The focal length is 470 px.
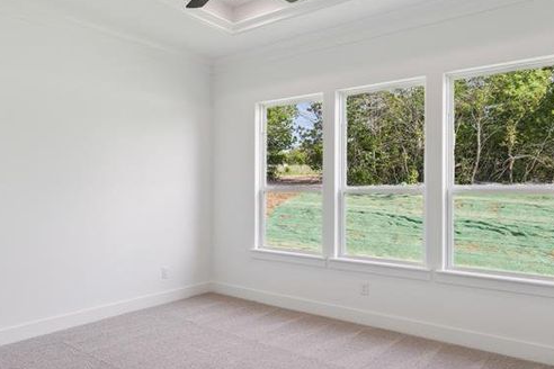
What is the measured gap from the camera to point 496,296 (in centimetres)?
391

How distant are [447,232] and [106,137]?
10.4 feet

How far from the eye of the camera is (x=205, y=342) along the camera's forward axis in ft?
12.5

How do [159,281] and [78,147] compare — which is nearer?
[78,147]

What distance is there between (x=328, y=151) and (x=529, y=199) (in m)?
1.74

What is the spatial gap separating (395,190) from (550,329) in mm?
1533

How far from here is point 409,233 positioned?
439cm

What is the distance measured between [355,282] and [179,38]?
2993mm

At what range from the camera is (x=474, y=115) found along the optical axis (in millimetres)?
4132

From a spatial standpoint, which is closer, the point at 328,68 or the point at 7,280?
the point at 7,280

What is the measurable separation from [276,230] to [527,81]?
2.66 m

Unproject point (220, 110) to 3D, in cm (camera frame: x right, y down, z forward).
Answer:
(-70, -88, 556)

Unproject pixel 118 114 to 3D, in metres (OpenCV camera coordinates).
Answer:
(-1.58, -0.70, 4.48)

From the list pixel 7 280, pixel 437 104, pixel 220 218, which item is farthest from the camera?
pixel 220 218

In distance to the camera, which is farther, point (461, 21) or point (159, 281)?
point (159, 281)

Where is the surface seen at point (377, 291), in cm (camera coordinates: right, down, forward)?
(88, 98, 444)

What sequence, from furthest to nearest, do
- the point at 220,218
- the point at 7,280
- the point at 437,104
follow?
the point at 220,218 > the point at 437,104 > the point at 7,280

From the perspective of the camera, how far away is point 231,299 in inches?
206

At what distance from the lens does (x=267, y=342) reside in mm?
3870

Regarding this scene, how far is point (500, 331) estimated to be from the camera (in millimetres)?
3880

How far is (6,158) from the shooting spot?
353 cm

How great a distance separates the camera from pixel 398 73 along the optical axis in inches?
172

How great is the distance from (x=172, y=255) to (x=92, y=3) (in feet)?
8.79
